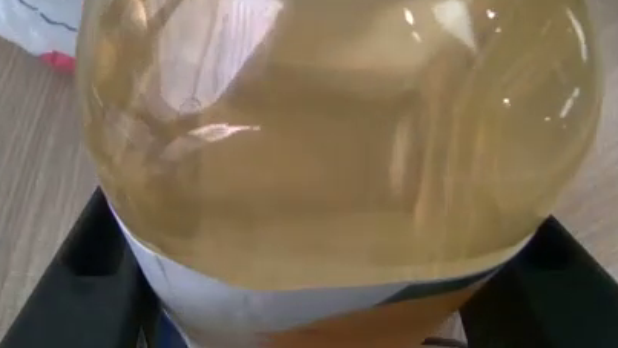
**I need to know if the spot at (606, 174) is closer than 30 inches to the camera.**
Yes.

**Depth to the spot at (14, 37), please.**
Approx. 10.4 inches.

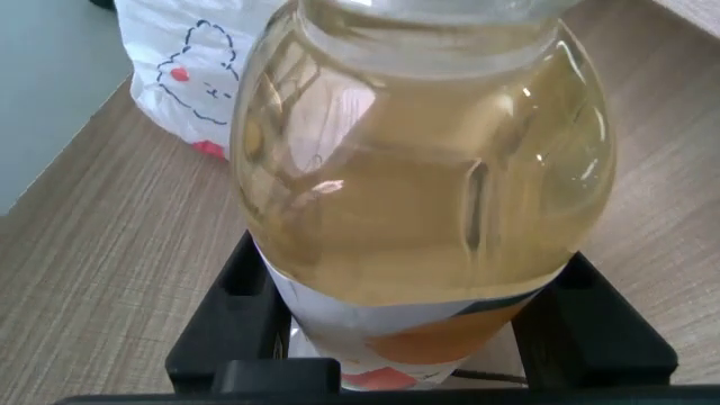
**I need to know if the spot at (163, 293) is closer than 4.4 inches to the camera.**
No.

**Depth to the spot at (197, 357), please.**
Approx. 2.6 inches.

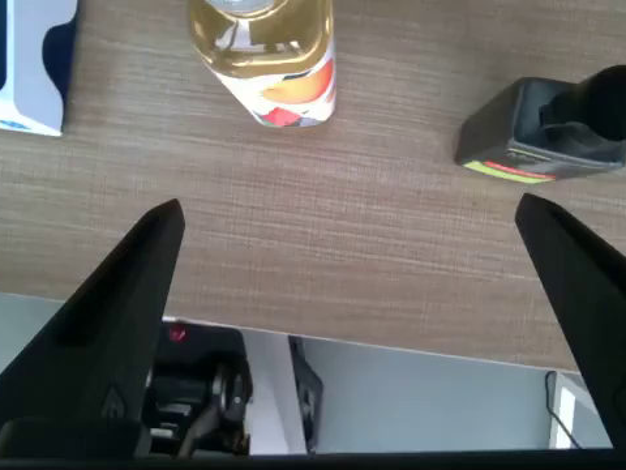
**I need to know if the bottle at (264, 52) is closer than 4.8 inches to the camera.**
No.

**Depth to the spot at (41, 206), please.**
Approx. 12.8 inches.

